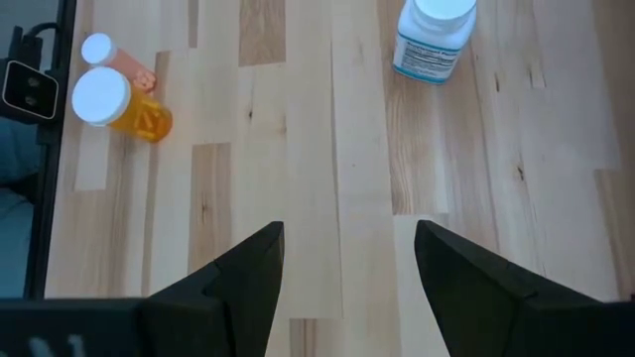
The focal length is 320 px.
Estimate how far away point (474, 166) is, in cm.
26.0
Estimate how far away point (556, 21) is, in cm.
27.0
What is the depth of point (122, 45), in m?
0.33
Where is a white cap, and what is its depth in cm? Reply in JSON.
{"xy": [100, 99], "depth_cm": 24.2}
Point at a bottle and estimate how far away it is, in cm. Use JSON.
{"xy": [438, 21], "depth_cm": 20.0}
